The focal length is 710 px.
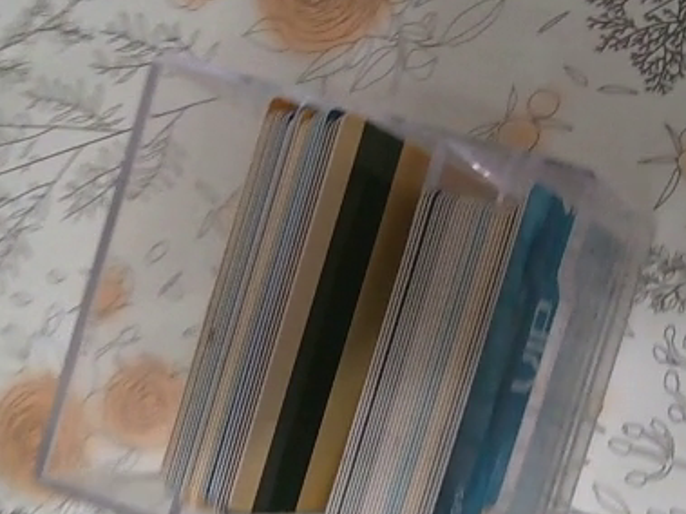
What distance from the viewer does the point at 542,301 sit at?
0.15m

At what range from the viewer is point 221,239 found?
22.2 centimetres

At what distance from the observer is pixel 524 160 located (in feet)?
0.66

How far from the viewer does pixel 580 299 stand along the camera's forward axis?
175mm

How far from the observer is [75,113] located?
9.53 inches

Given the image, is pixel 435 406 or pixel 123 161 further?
pixel 123 161

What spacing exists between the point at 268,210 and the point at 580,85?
0.10m

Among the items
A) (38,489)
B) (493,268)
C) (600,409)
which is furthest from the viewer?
(38,489)

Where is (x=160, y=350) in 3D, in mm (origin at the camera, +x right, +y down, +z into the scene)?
(-58, 30, 223)

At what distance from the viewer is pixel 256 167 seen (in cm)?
15.0

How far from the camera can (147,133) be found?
0.766ft

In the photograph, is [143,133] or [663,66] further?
[143,133]

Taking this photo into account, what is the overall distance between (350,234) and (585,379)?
0.279ft

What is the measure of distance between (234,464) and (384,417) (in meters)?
0.03

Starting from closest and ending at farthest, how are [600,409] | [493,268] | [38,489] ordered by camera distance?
[493,268] → [600,409] → [38,489]

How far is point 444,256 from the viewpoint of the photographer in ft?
0.47

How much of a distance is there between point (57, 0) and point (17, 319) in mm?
111

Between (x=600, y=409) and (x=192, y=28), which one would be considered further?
(x=192, y=28)

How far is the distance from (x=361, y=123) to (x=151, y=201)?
0.11m

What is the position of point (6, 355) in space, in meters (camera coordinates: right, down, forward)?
(-0.115, 0.034, 0.238)

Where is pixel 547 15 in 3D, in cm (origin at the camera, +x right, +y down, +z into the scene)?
(5.8, -6.8, 20.4)

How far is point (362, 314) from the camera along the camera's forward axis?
152mm

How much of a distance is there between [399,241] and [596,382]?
0.07m
